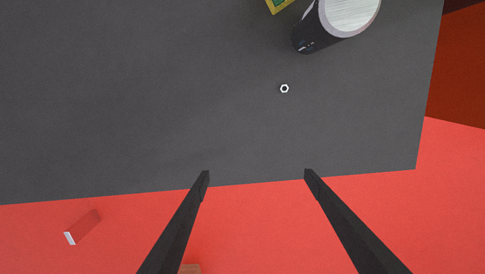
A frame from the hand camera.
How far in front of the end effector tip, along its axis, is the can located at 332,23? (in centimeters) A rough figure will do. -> Approximately 2 cm.
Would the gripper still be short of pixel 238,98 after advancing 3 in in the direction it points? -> Yes.
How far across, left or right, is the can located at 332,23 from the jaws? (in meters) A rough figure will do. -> That's 0.06 m right.
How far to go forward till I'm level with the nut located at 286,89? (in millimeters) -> 148 mm.
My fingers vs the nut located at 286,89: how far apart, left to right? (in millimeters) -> Around 58 mm right.
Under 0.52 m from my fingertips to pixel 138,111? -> Yes.
